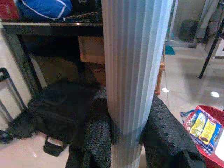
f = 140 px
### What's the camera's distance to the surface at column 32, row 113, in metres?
0.909 m, roughly.

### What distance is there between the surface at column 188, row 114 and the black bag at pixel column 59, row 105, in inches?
The distance is about 29.1 in.

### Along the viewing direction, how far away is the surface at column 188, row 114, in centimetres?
Somewhere near 67.5 cm.

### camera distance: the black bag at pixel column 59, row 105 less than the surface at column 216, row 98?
Yes

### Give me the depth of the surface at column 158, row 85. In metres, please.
Roughly 0.885 m.

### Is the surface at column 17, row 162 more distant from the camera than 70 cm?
Yes

